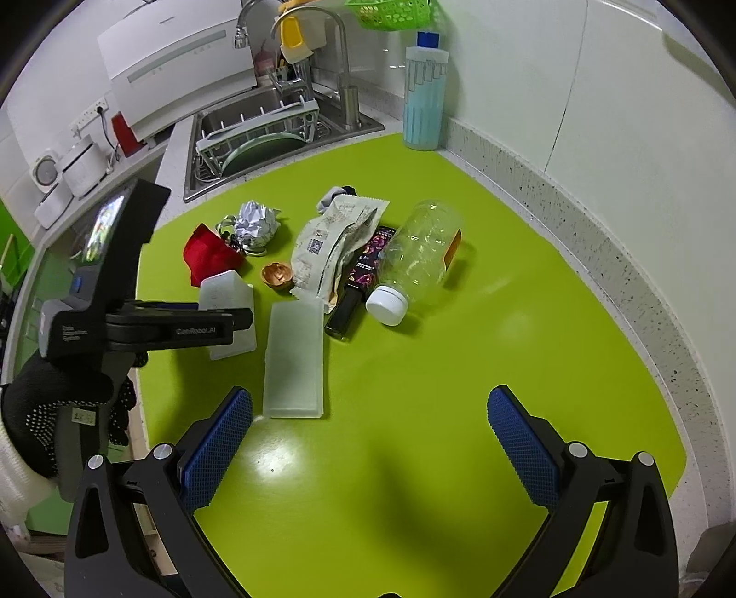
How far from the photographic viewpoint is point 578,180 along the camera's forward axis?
240 mm

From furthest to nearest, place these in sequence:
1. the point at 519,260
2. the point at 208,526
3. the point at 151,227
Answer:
1. the point at 519,260
2. the point at 208,526
3. the point at 151,227

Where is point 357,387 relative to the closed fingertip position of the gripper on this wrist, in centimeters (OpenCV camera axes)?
(-1.2, 2.5, 9.5)

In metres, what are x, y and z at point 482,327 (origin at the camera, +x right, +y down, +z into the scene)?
(0.103, 0.014, 0.247)

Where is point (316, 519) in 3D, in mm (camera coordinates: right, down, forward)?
(-42, 158, 170)

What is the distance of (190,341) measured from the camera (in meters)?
0.142

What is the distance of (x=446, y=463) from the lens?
189mm

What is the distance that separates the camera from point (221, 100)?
76.5 cm

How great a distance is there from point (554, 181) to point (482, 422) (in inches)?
11.82

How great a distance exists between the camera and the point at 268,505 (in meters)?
0.175

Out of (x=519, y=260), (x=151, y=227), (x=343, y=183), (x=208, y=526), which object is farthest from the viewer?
(x=343, y=183)

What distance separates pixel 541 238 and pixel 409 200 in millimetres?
177

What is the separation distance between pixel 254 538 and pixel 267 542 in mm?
11

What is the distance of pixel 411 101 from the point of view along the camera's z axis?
340mm

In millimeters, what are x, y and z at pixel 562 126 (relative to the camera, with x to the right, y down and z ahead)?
(223, -217, 219)

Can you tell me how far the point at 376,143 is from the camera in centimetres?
42.8

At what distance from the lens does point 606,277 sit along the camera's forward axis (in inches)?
9.90

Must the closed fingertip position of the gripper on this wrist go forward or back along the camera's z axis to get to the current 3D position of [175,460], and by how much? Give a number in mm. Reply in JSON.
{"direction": "back", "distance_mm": 68}

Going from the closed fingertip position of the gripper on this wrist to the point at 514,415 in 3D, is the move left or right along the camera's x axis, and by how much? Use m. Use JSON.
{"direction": "right", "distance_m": 0.049}

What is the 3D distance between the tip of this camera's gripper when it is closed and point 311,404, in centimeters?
10.0

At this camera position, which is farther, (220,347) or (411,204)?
(411,204)

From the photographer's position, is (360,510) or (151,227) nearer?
(151,227)

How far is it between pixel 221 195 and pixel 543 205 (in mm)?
472

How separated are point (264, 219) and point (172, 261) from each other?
16.3 cm

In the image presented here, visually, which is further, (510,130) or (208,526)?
(510,130)

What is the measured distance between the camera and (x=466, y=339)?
0.793ft
